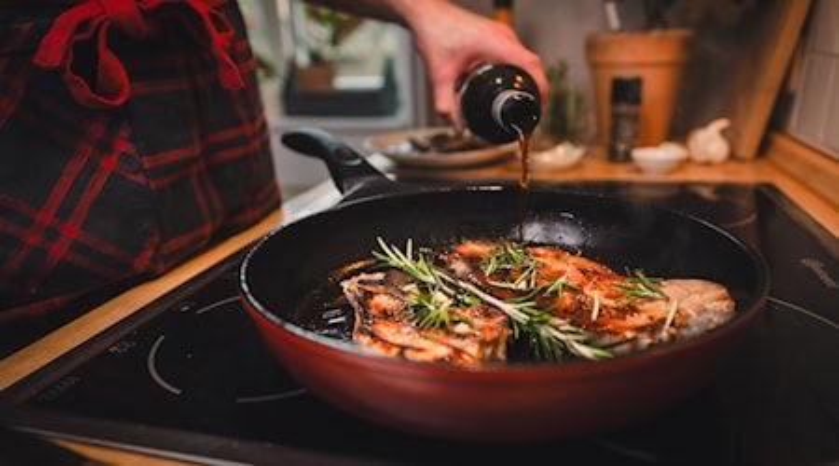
Is the spot at <343, 226> nearer to the camera than the rosemary sprig located at <517, 310>, or the other way round?
1) the spot at <343, 226> 2) the rosemary sprig located at <517, 310>
2
Find the distance between the spot at <58, 308> and the camera.
1) 65.6 cm 2) 34.7 cm
1
how far apart the spot at <73, 330> and the rosemary sprig located at <517, 310>
1) 177.0 cm 2) 50.5 cm 3) 94.6 cm 4) 27.0 cm
4
Checking: how far is the spot at <343, 226> from the spot at <323, 269>?
1) 1.5 cm 2) 3.3 cm
2
Need depth of the spot at <323, 269> from the camera.
1) 69.4 cm 2) 125.6 cm
1
